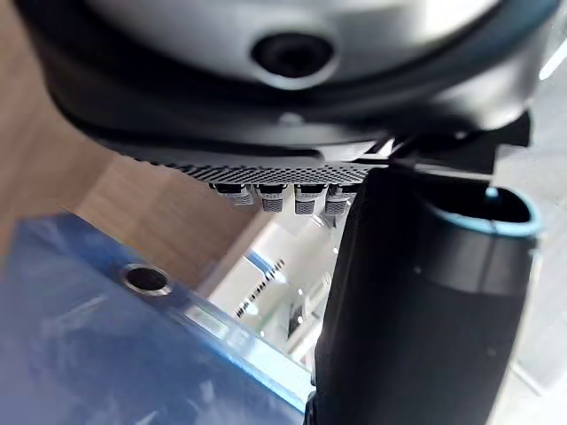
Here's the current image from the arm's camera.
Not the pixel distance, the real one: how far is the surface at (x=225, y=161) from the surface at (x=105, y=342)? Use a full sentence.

The surface at (x=225, y=161) and the surface at (x=105, y=342) are 6.8 inches apart.

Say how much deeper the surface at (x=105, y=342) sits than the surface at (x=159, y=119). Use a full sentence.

The depth gap between the surface at (x=159, y=119) and the farther surface at (x=105, y=342) is 4.7 inches.

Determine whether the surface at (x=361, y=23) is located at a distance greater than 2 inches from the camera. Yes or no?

no

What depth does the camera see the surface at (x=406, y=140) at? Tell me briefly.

The surface at (x=406, y=140) is at a depth of 1.9 inches.

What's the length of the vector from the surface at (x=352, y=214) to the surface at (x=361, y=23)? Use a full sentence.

The surface at (x=352, y=214) and the surface at (x=361, y=23) are 1.5 inches apart.

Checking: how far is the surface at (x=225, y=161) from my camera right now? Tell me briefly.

The depth of the surface at (x=225, y=161) is 2.2 inches.

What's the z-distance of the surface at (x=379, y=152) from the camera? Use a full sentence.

As far as I can tell, the surface at (x=379, y=152) is 2.2 inches from the camera.

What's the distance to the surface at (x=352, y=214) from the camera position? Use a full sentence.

Along the camera's viewing axis, the surface at (x=352, y=214) is 2.5 inches out.

